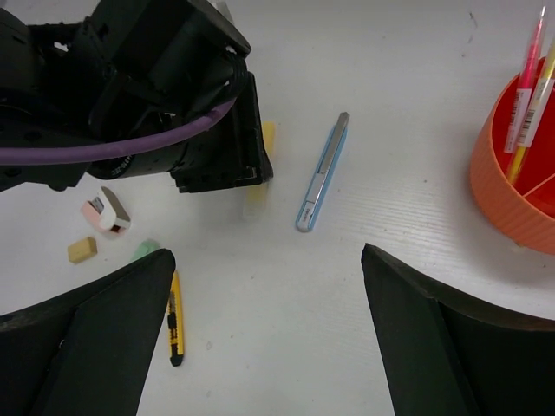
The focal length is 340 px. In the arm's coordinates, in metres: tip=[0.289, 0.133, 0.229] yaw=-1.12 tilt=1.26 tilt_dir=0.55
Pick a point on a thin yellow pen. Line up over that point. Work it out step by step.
Thin yellow pen: pixel (534, 120)
Spot straight below the gripper: (333, 303)
Error right in the picture: about 0.168 m
Error up in the picture: about 0.113 m
Picture right, in the arm's axes = (cos(yaw), sin(yaw)) = (cos(-1.12), sin(-1.12)) = (0.436, -0.900)
Picture up, in the arm's axes = (-sin(yaw), cos(yaw)) = (0.900, 0.436)
Move = error right * picture right + error up * picture up = 0.168 * (0.436, -0.900) + 0.113 * (0.900, 0.436) = (0.175, -0.102) m
Goal = tip + move = (0.289, 0.133) + (0.175, -0.102) = (0.464, 0.031) m
Distance to move = sqrt(0.175^2 + (-0.102)^2) = 0.203 m
Lined up already (within 0.02 m)? 0.203 >= 0.02, so no
